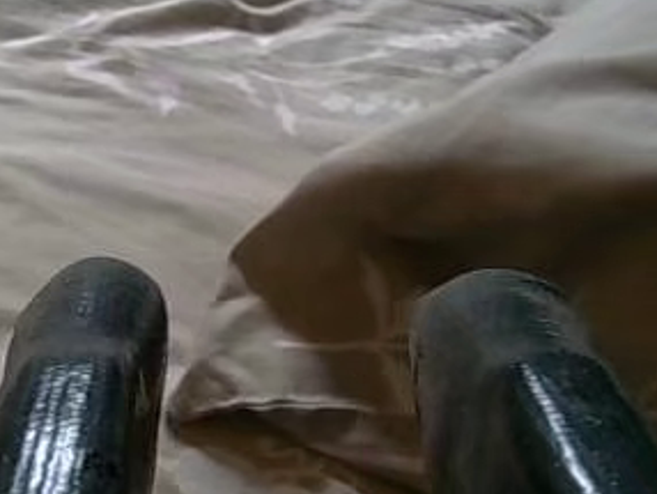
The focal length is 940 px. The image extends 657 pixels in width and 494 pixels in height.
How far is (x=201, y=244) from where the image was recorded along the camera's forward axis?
0.331 metres

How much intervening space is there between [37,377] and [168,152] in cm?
30.2

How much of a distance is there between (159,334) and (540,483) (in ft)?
0.133

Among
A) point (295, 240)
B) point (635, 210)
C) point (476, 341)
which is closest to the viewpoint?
point (476, 341)

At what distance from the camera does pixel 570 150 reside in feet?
0.802

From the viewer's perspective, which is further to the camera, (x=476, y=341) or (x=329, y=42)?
(x=329, y=42)

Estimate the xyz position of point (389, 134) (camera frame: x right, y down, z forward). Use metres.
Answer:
(0.016, -0.032, 0.266)

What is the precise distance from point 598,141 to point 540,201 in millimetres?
21

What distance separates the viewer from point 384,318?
0.281 metres

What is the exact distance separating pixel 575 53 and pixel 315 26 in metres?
0.188

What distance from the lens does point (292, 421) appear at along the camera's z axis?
0.277m

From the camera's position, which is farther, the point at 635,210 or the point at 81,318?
the point at 635,210

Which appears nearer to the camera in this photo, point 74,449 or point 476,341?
point 74,449

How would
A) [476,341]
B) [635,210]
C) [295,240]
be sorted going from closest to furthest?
1. [476,341]
2. [635,210]
3. [295,240]

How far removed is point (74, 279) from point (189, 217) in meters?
0.249

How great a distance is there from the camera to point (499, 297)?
0.090 m

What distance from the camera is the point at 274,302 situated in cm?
28.9

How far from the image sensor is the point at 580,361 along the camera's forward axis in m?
0.076

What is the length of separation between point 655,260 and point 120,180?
0.200 m

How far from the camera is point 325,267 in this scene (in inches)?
11.16

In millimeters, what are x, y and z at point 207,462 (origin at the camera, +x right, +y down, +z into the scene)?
(-37, 65, 274)

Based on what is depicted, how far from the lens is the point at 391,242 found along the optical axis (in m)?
0.275

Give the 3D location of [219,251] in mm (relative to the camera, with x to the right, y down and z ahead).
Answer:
(-40, 2, 329)
